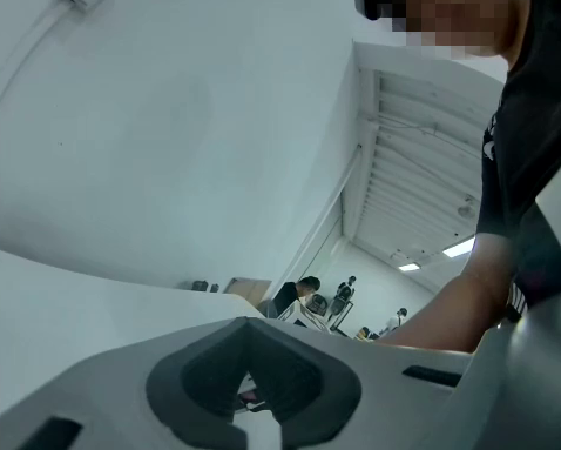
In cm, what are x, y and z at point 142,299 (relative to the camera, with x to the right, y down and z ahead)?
(-29.5, 16.4, 29.4)

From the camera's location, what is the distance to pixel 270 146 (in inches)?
28.00

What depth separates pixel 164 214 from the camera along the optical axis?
45.0 centimetres

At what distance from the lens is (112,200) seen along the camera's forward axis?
0.305 m

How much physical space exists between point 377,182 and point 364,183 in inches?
11.19

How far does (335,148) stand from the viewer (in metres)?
1.330

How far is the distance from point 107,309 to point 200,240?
42.9 cm

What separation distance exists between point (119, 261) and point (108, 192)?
21.2 cm

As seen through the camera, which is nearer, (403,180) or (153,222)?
(153,222)

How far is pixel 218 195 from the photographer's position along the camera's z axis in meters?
0.602

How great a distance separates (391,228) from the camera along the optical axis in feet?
11.385

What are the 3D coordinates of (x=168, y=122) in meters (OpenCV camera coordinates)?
(-0.264, -0.259, 0.347)

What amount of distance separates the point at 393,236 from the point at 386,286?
152.9cm

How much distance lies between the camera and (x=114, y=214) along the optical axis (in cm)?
32.1

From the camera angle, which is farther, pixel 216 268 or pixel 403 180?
pixel 403 180

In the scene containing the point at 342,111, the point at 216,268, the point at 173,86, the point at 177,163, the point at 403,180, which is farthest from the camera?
the point at 403,180

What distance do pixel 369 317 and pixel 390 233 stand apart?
217.5 cm

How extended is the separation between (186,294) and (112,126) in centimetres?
47.1

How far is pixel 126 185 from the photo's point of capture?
322mm

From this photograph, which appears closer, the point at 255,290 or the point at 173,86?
the point at 173,86

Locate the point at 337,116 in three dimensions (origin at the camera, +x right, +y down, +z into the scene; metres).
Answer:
(0.413, -0.737, 1.129)

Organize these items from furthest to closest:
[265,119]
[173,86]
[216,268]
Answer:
[216,268], [265,119], [173,86]

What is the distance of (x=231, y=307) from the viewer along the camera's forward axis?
1.815 ft
